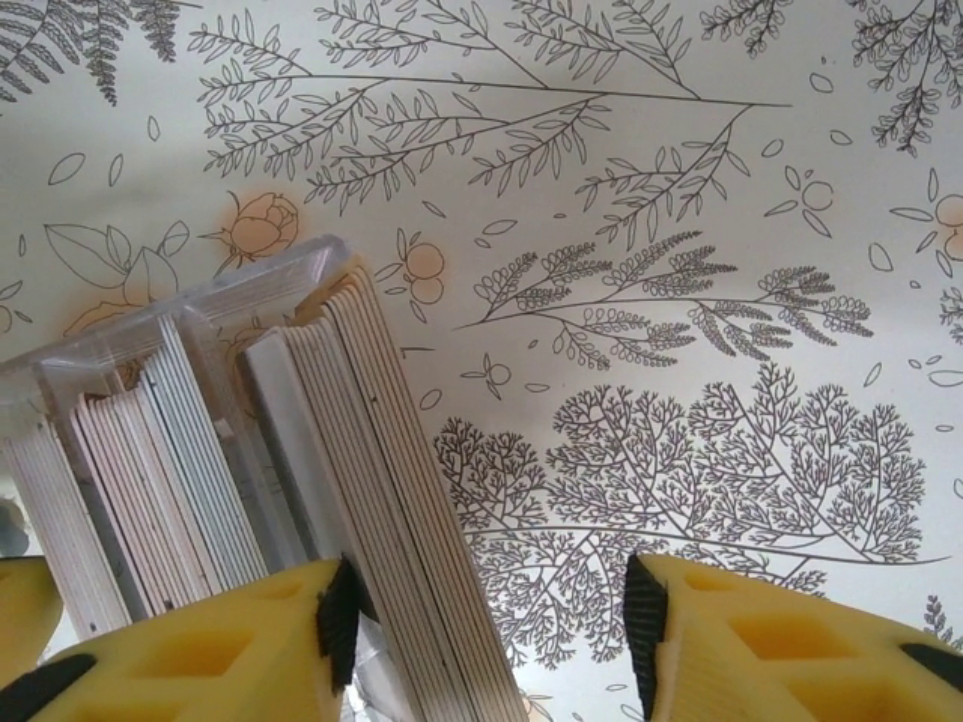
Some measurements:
sideways + vertical offset from gripper axis to the cards seen at x=393, y=453
No need to be exact.

Left by 2 centimeters, up by 2 centimeters

Along the gripper's forward direction, how far do the fingertips have left to the cards seen at x=393, y=453? No need to be exact.

1 centimeter

